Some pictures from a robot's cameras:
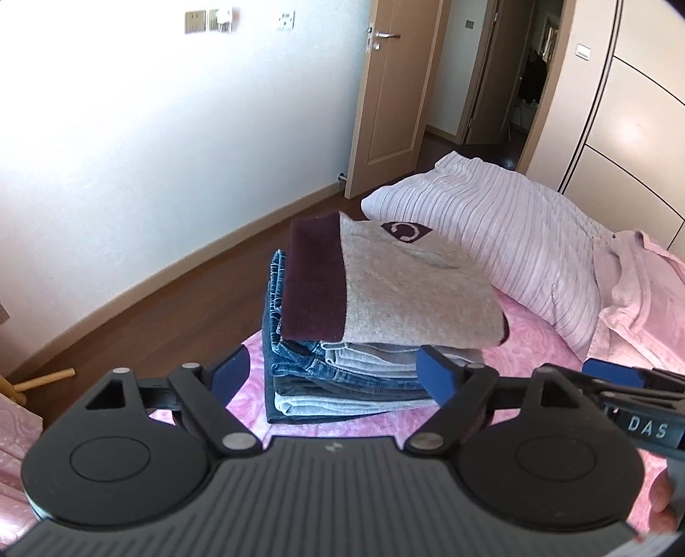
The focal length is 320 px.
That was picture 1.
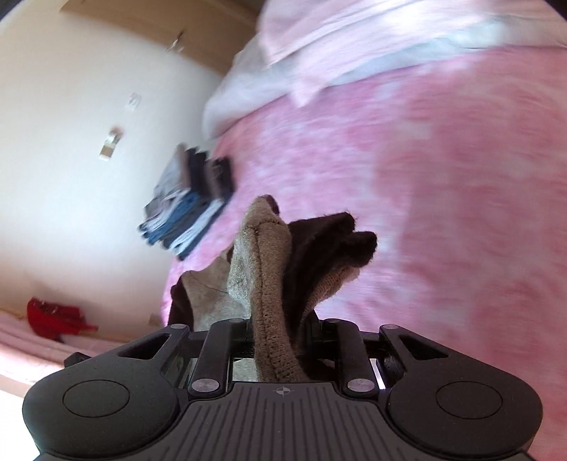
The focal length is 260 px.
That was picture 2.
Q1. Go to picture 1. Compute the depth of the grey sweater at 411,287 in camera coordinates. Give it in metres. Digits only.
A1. 0.37

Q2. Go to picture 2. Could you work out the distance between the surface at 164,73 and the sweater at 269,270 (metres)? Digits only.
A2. 2.15

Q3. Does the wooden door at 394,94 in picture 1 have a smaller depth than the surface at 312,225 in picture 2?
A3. No.

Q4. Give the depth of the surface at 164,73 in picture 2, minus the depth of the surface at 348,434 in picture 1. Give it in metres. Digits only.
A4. 1.07

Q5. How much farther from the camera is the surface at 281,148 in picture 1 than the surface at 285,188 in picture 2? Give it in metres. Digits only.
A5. 0.89

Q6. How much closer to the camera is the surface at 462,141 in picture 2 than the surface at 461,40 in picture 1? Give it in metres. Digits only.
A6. 1.99

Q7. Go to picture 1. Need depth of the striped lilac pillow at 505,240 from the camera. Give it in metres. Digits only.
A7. 0.66

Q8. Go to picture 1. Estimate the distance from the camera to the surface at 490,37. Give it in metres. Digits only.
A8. 2.14

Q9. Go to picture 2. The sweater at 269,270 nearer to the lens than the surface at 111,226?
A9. Yes.

